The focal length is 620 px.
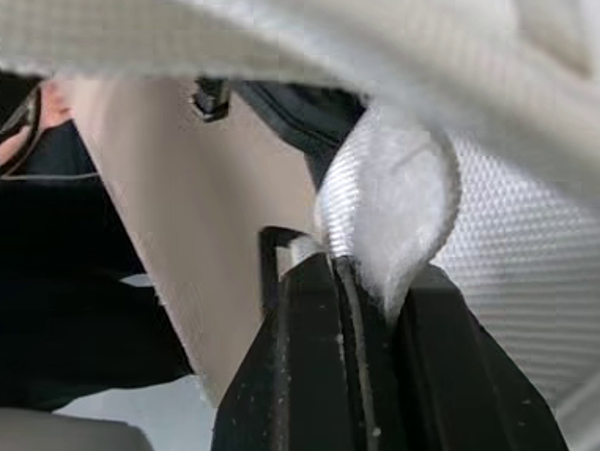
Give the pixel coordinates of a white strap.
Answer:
[407,199]

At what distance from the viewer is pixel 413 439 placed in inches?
2.43

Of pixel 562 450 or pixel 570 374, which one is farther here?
pixel 570 374

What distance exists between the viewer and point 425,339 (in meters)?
0.067

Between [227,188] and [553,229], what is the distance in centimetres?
18.8

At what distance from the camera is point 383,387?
2.57 inches

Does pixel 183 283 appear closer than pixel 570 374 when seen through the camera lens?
No

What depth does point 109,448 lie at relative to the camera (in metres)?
0.329

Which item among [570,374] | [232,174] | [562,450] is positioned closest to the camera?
[562,450]

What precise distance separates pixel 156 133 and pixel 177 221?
0.047 m

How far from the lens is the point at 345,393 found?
0.062 m

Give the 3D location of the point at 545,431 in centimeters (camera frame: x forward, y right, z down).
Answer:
(6.2, 2.5, 2.1)

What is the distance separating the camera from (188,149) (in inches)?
11.32

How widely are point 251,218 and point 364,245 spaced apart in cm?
17.7

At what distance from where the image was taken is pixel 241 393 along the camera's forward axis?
6.6 cm

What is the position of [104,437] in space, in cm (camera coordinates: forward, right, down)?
(33.4, -10.6, 11.4)

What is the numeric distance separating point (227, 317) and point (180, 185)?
2.71 inches

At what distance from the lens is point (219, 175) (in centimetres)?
26.8
